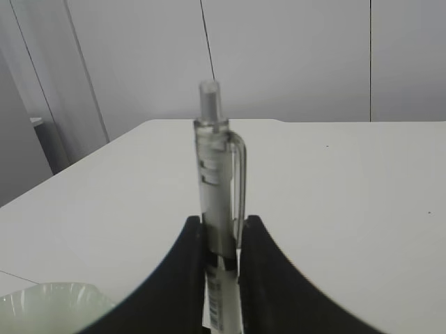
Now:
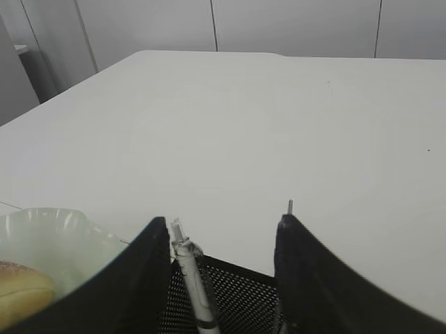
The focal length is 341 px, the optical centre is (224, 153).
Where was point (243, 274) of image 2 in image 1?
moved
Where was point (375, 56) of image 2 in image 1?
[370, 117]
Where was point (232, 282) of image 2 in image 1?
moved
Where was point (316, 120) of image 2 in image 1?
[318, 181]
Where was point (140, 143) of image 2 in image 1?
[150, 210]
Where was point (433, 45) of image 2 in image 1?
[425, 104]
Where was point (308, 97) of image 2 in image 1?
[309, 159]
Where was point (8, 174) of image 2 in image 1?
[21, 246]
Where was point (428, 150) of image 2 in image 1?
[430, 208]
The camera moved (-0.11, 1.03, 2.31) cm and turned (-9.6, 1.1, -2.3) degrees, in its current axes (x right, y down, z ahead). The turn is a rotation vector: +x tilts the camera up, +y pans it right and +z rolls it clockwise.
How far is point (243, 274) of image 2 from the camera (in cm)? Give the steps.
In image 1: it moved, so can't triangulate
Depth by eye ~ 19.6 cm
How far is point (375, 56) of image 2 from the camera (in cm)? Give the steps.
In image 1: (370, 117)
Lens distortion: small
Corrected for the turn = (370, 117) rotated by (9.6, -1.1, 2.3) degrees = (369, 64)
Parallax in y = 64 - 56 = 8 px, too small to triangulate
Depth by eye ~ 79.0 cm
